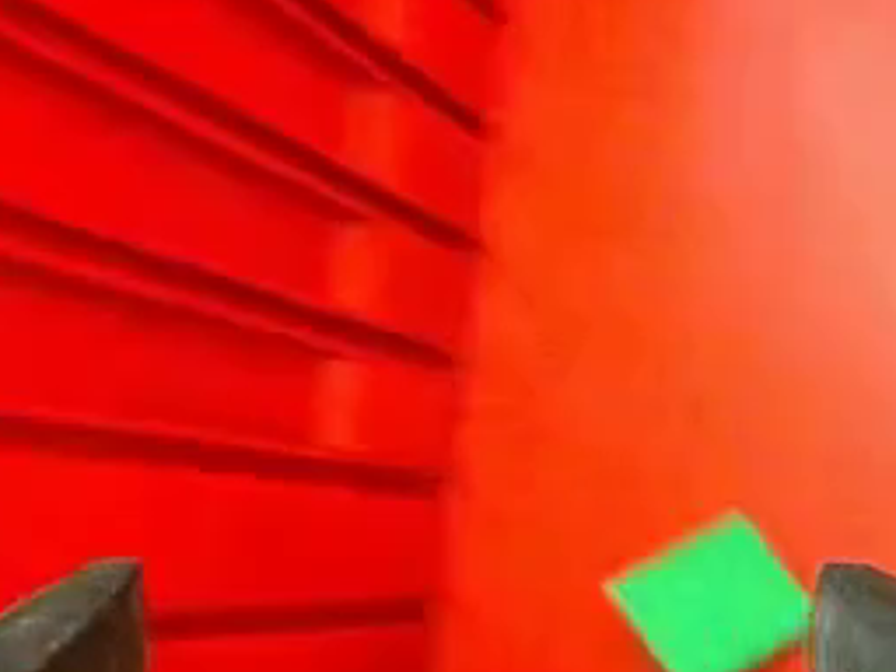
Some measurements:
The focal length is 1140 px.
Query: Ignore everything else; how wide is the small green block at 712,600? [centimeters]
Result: 3.5 centimeters
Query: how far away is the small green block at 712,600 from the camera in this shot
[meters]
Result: 0.260 meters
